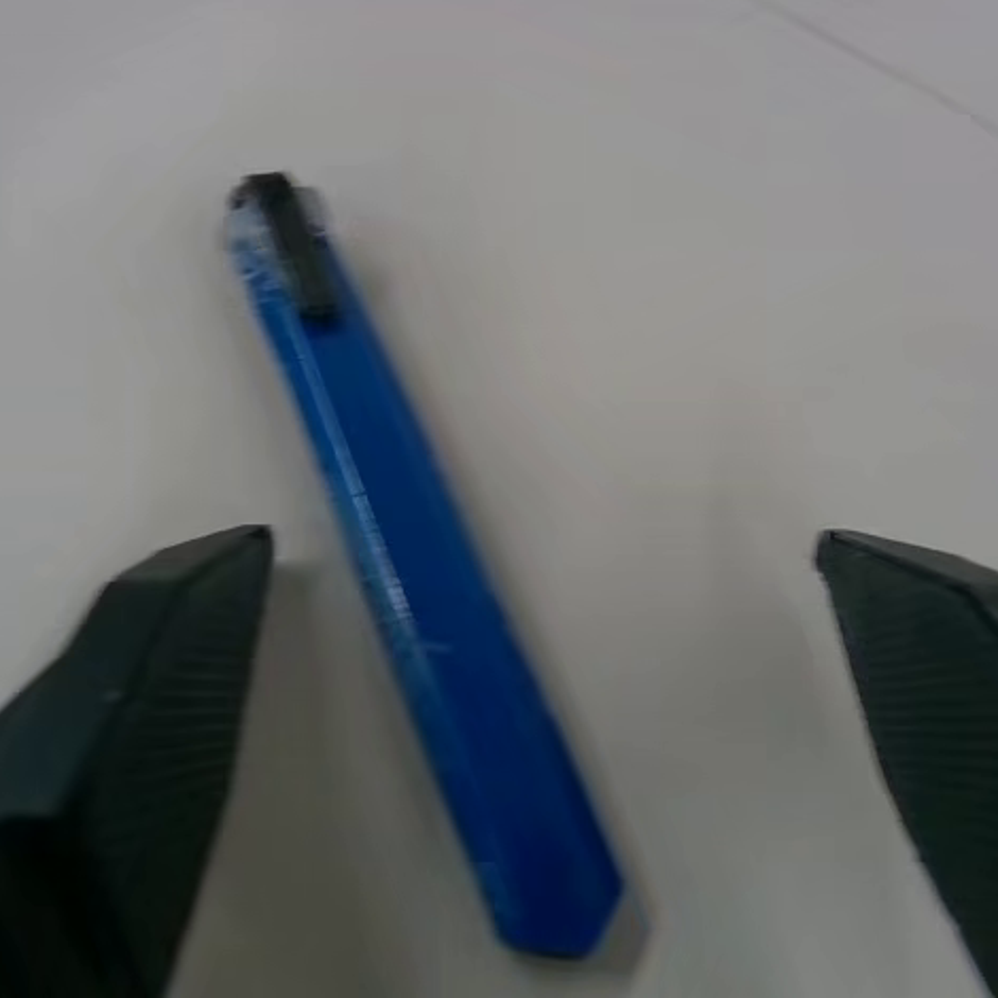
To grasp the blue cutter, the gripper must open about 0.6 inches.
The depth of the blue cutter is 3.9 inches.
